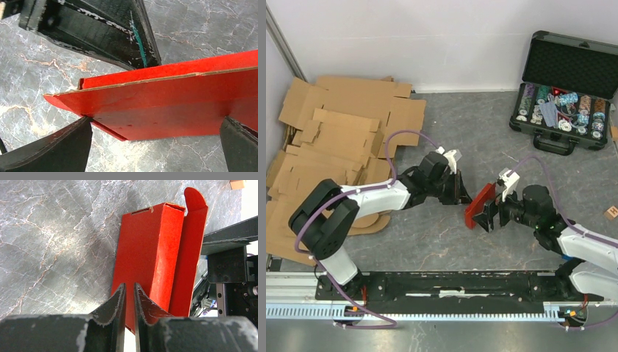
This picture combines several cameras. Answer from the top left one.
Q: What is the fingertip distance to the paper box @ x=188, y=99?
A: around 34 mm
